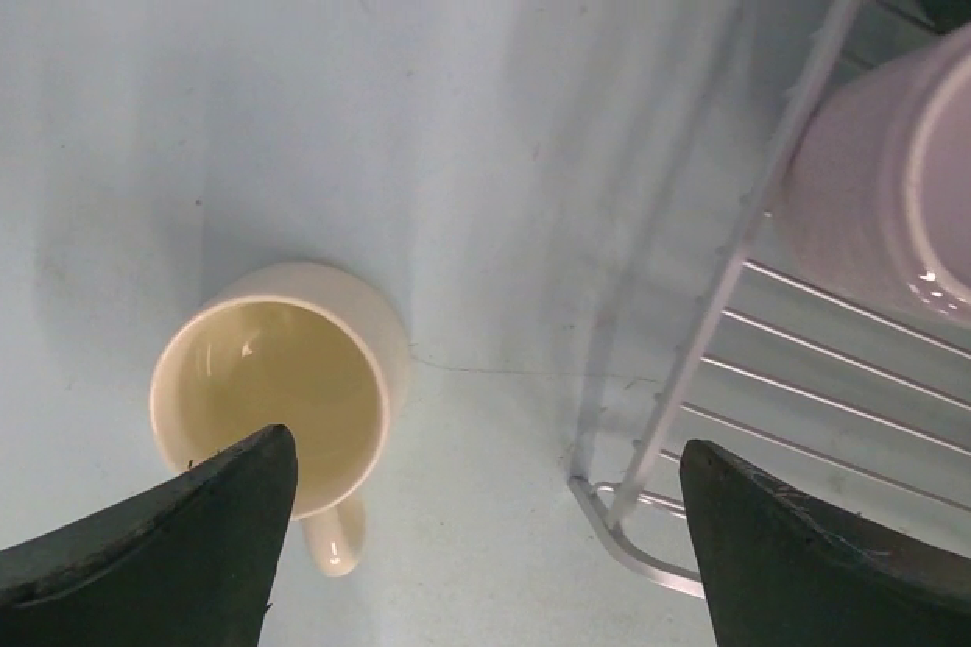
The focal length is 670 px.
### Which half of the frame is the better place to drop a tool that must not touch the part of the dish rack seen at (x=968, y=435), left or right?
left

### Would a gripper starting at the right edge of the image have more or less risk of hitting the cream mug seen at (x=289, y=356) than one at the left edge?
less

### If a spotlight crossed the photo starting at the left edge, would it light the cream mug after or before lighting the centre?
before

